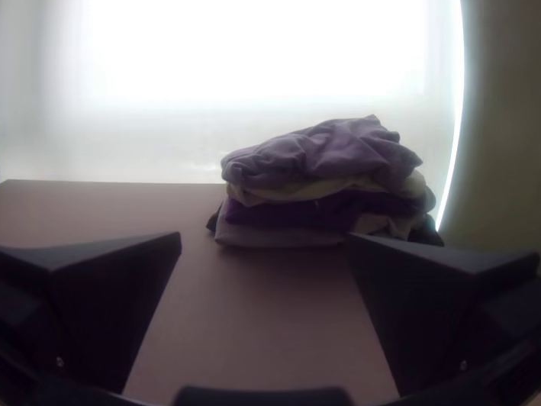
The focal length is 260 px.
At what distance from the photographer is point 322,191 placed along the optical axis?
0.309 m

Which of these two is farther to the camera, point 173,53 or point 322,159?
point 173,53

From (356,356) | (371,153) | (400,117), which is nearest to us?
(356,356)

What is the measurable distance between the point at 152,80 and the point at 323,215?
57.4 centimetres

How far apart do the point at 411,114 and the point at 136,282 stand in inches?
29.27

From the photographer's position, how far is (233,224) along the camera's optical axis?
349 millimetres

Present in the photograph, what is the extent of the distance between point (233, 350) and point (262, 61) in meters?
0.605

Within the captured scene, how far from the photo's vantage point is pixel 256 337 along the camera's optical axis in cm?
22.2

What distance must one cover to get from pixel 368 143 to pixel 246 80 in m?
0.417

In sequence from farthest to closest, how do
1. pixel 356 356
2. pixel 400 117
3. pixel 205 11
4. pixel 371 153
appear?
pixel 400 117
pixel 205 11
pixel 371 153
pixel 356 356

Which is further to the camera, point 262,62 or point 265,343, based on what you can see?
point 262,62

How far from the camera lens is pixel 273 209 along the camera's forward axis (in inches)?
12.82

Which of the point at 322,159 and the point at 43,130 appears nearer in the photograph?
the point at 322,159

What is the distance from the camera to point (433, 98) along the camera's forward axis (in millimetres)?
594

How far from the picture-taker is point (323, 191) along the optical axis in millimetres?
309

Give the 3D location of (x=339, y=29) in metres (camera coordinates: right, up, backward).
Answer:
(0.179, 0.429, -0.535)

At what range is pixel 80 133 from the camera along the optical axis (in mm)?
648

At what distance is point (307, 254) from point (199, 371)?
205 mm

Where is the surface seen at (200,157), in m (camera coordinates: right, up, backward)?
(-0.188, 0.119, -0.677)

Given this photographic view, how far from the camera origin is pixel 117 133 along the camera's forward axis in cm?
64.9

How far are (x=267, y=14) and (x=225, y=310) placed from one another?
0.635 m

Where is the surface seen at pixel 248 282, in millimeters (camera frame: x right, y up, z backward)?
(-25, -92, -292)

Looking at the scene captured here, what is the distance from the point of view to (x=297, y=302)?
0.263m
